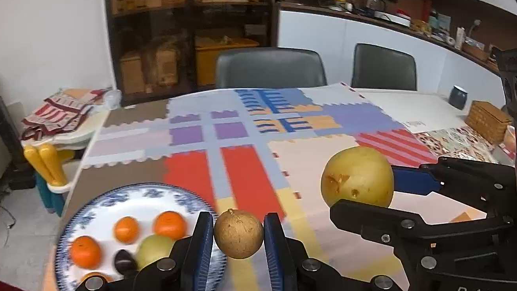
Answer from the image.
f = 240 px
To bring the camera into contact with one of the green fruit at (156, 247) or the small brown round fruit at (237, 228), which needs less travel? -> the small brown round fruit
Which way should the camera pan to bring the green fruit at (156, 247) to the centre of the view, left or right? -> left
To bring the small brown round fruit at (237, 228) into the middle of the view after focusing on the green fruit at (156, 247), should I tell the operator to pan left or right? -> right
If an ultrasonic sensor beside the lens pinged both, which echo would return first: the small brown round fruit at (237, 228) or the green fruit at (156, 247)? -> the small brown round fruit
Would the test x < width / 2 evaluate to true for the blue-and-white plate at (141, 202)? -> yes
